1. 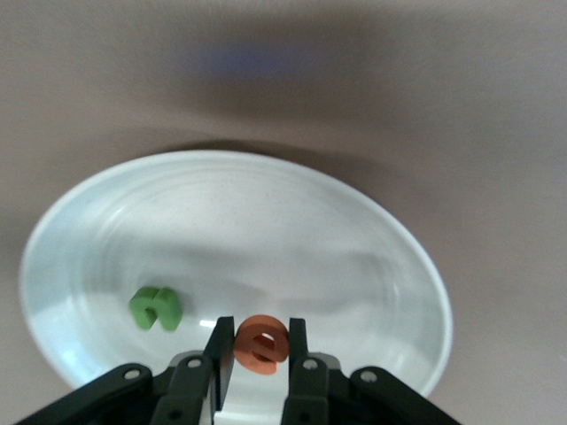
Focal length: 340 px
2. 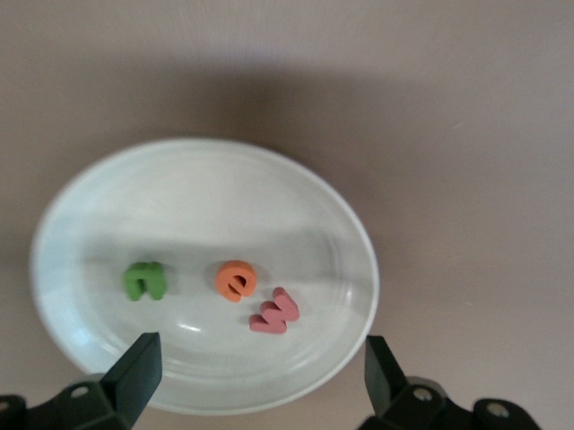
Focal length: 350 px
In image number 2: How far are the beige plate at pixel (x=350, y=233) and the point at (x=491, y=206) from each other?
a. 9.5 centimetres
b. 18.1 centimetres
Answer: a
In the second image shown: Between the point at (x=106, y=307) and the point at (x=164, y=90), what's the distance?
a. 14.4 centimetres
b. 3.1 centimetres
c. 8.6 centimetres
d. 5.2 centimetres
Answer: a
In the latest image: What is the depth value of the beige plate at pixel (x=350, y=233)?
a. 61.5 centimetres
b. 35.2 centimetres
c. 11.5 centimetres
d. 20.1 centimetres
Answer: d
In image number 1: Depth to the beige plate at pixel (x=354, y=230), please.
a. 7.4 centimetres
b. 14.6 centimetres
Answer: b
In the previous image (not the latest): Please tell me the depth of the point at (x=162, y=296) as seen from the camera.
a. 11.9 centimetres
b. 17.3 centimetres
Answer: b
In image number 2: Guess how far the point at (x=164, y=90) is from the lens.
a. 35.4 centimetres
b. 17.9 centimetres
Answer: b
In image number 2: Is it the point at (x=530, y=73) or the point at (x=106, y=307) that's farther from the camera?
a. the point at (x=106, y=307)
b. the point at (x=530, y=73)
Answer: a
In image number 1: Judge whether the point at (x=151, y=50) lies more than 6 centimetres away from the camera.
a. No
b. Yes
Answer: b
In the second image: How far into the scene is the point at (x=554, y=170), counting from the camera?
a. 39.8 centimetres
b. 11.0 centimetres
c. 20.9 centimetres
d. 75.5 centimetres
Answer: c
